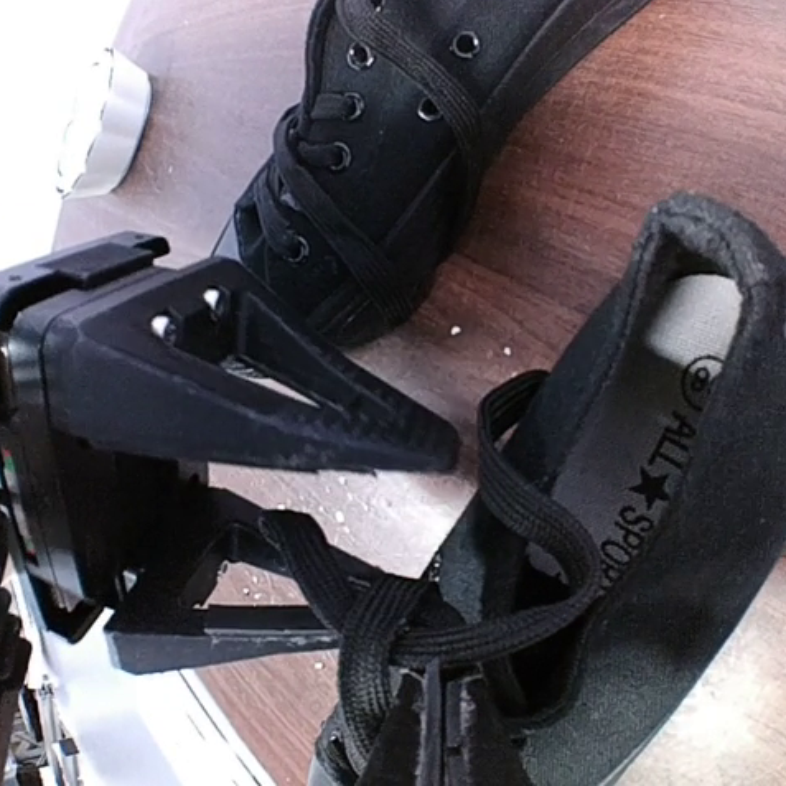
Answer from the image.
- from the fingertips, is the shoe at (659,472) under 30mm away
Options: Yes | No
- No
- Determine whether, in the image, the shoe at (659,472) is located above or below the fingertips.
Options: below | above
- above
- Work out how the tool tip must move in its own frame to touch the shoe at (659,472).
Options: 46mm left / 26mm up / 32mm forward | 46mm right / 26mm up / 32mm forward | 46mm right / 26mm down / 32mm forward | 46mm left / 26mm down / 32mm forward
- 46mm right / 26mm up / 32mm forward
